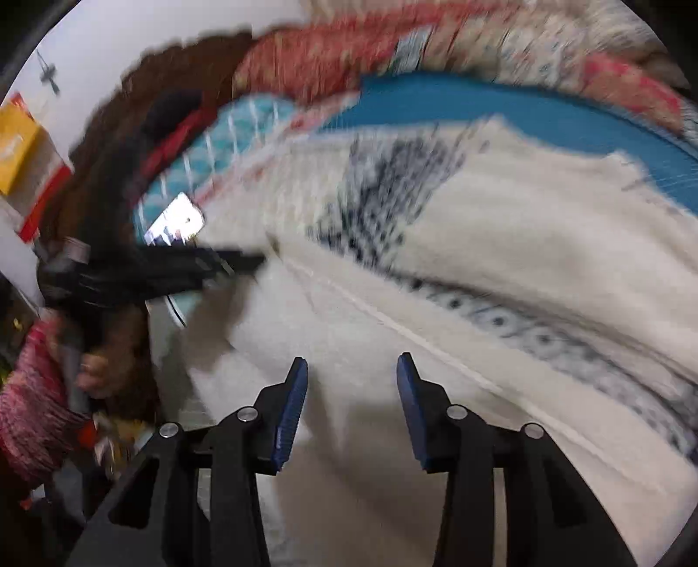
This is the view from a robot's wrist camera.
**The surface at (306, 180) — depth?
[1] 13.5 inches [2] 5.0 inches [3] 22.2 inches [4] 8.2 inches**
[1]

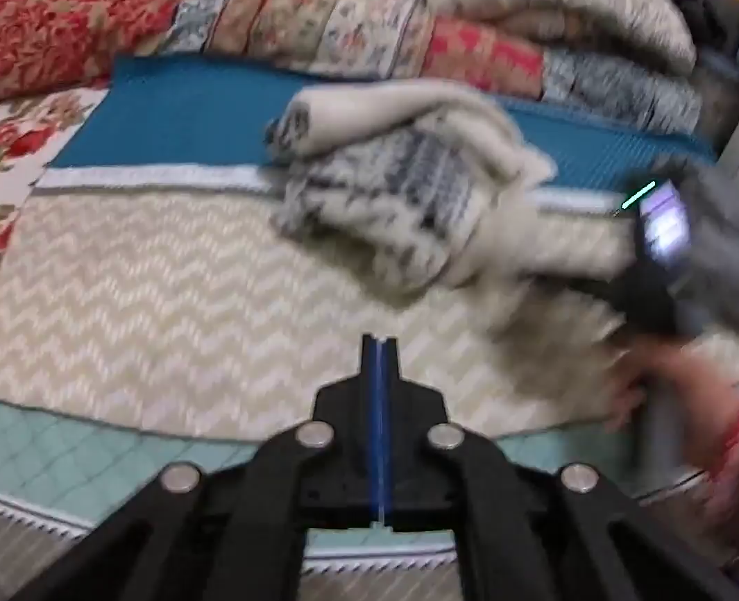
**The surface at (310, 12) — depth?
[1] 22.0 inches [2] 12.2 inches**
[1]

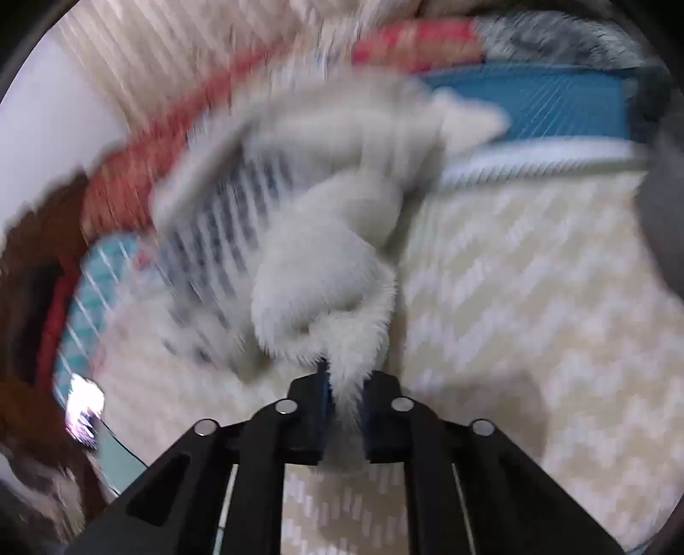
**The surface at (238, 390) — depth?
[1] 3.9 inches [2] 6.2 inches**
[2]

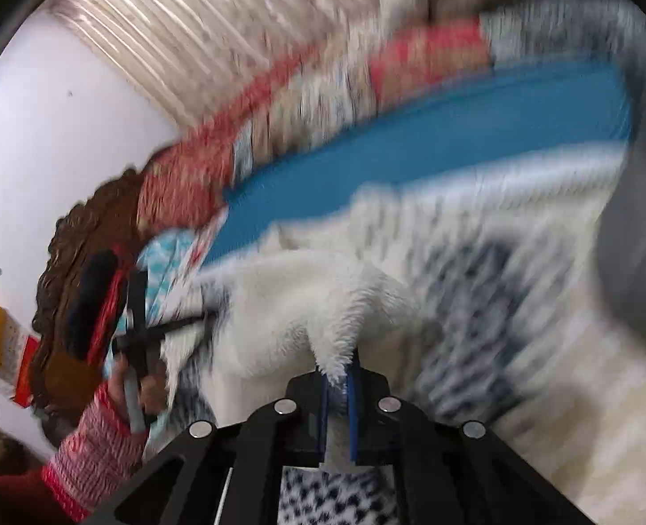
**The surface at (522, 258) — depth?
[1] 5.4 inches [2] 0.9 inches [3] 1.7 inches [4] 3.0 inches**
[1]

